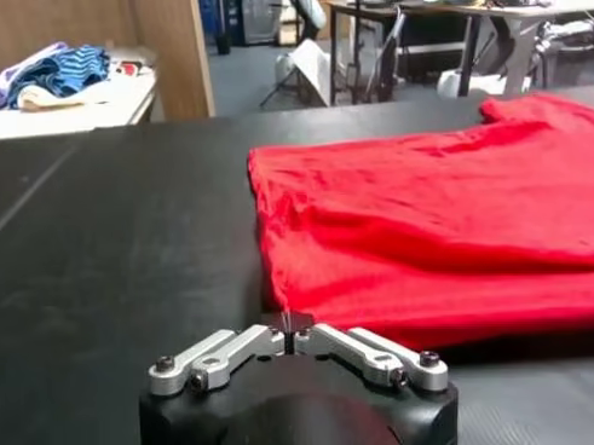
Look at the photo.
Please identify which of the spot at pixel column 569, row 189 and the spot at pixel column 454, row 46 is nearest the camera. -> The spot at pixel column 569, row 189
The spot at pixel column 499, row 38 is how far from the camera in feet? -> Roughly 9.0 feet
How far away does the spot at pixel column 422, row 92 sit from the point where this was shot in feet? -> Roughly 11.1 feet
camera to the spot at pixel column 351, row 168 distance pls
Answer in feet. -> Roughly 1.3 feet
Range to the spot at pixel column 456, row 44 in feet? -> Roughly 11.6 feet
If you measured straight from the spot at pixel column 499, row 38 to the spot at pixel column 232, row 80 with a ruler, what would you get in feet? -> Roughly 7.8 feet
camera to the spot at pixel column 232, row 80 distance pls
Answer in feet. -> Roughly 13.3 feet
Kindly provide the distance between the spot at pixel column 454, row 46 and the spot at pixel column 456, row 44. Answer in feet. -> Roughly 0.1 feet
